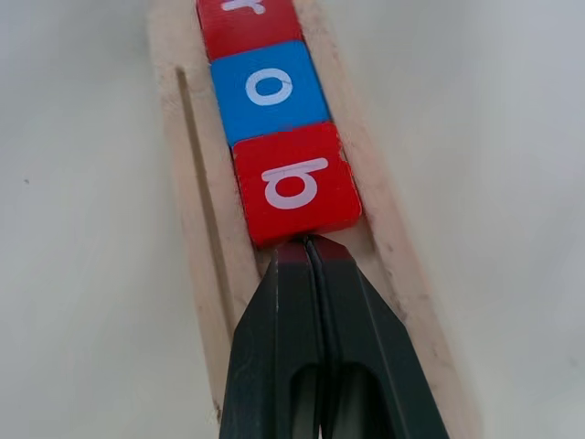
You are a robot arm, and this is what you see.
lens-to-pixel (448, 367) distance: 8.6 cm
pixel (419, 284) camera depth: 9.3 cm
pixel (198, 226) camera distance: 10.2 cm
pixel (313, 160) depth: 9.9 cm
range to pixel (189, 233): 10.1 cm
